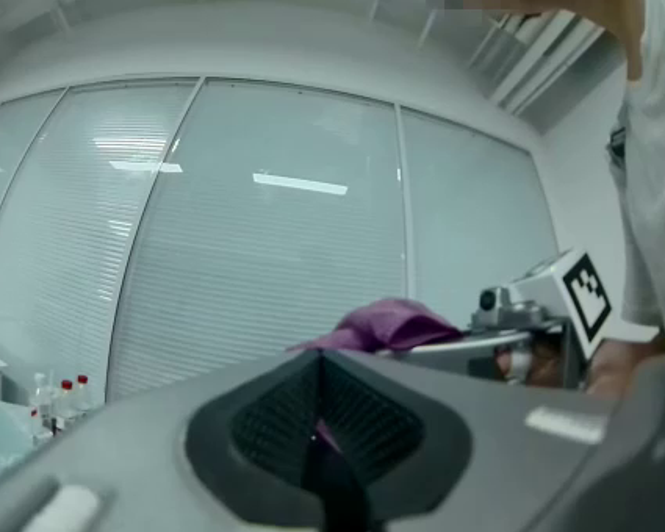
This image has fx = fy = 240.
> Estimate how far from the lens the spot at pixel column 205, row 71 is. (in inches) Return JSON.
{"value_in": 38.0}
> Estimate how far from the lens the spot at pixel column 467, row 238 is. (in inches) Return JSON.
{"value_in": 42.5}
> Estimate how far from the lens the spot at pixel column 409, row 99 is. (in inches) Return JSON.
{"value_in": 47.2}
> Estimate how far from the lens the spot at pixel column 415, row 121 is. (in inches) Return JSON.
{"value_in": 46.7}
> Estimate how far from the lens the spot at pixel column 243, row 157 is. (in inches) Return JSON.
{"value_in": 36.4}
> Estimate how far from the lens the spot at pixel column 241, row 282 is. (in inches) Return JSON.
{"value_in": 32.6}
